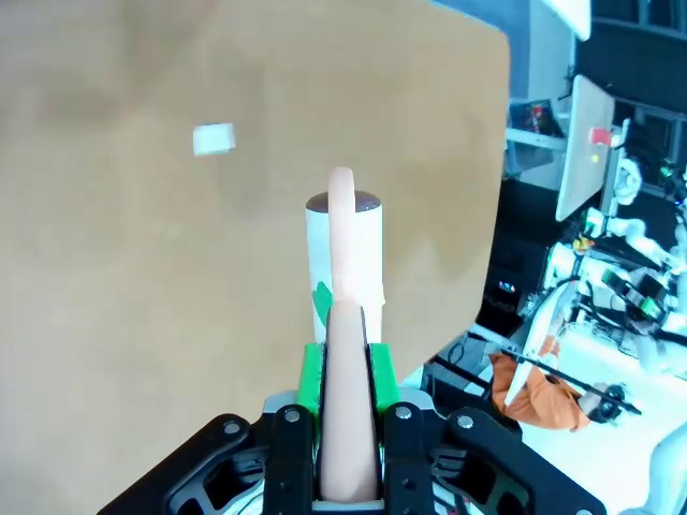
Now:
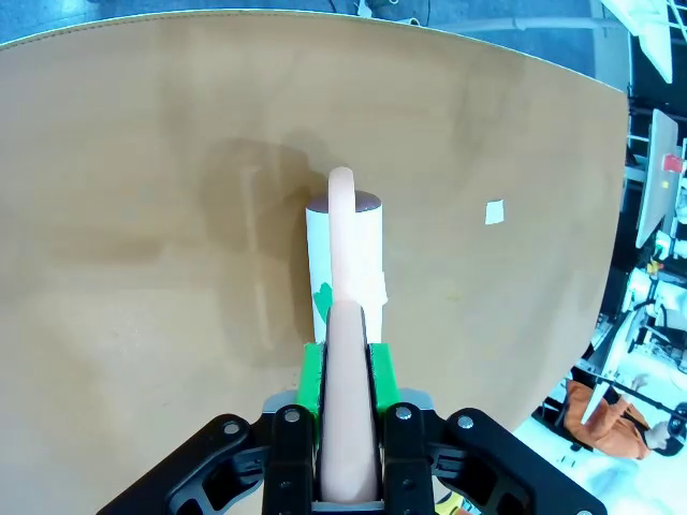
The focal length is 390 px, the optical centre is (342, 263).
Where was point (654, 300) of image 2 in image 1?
[578, 277]
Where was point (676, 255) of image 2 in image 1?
[610, 233]
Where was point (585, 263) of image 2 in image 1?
[440, 219]
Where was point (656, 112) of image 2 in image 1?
[578, 78]
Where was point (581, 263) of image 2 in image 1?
[430, 218]
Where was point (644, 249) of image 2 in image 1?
[570, 224]
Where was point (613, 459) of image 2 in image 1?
hidden
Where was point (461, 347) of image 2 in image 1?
[199, 300]
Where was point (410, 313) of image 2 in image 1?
[94, 252]
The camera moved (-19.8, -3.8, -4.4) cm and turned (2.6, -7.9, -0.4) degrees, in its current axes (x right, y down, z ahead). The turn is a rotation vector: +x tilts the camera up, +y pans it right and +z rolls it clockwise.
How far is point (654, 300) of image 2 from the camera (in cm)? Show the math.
In image 1: (578, 277)
Lens distortion: too large to triangulate
Estimated depth ≈ 133.2 cm
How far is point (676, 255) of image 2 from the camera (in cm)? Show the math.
In image 1: (610, 233)
Lens distortion: too large to triangulate
Estimated depth ≈ 173.6 cm
